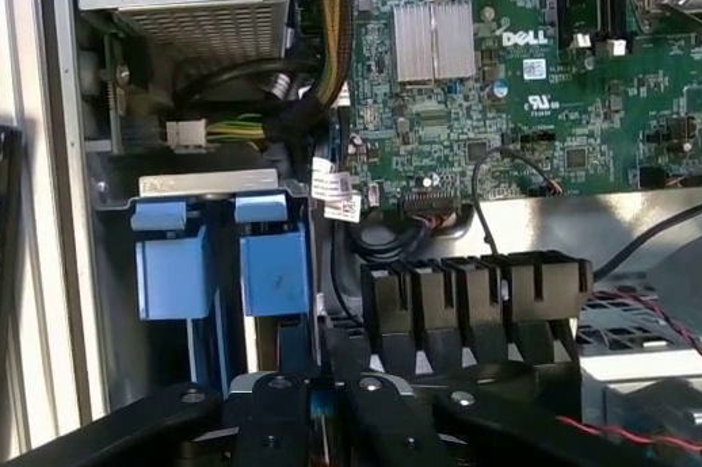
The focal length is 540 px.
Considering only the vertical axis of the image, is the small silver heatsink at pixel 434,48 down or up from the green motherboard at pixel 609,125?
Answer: Up
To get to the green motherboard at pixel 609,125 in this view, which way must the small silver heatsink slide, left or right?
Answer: Right
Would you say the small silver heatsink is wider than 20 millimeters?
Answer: Yes
